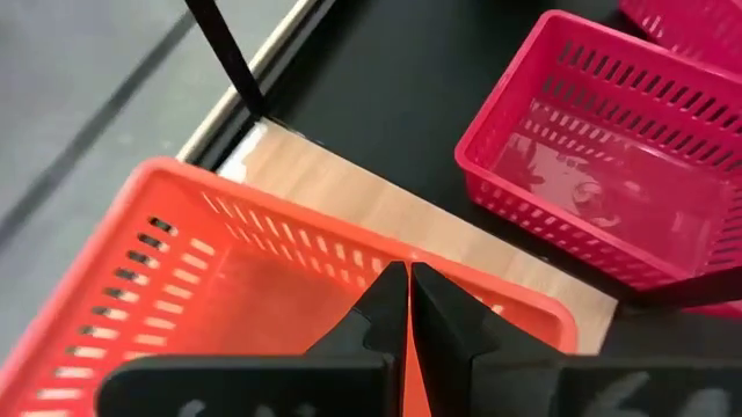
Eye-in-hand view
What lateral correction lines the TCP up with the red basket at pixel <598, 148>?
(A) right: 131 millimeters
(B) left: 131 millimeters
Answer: (A) right: 131 millimeters
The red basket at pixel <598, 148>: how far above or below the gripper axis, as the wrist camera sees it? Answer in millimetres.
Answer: up: 13 millimeters
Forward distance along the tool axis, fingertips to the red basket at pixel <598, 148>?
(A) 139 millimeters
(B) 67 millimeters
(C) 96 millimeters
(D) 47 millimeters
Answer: (A) 139 millimeters
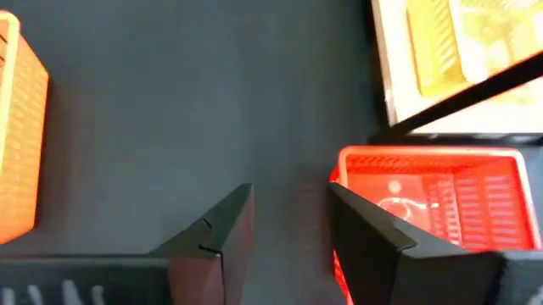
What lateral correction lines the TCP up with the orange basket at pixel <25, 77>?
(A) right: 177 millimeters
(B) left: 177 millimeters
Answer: (B) left: 177 millimeters
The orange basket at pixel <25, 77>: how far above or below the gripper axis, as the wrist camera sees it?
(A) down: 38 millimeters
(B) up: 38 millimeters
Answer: (B) up: 38 millimeters
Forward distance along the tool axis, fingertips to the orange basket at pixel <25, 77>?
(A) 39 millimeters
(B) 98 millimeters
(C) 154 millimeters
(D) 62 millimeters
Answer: (B) 98 millimeters
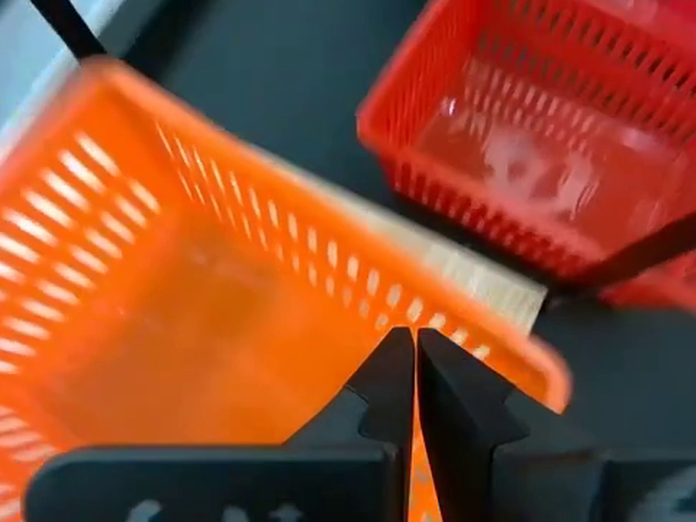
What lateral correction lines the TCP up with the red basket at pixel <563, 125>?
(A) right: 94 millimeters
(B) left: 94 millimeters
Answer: (A) right: 94 millimeters
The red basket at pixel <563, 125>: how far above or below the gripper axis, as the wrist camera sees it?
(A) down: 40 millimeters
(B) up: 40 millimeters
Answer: (B) up: 40 millimeters
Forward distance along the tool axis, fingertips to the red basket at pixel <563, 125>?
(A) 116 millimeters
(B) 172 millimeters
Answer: (B) 172 millimeters
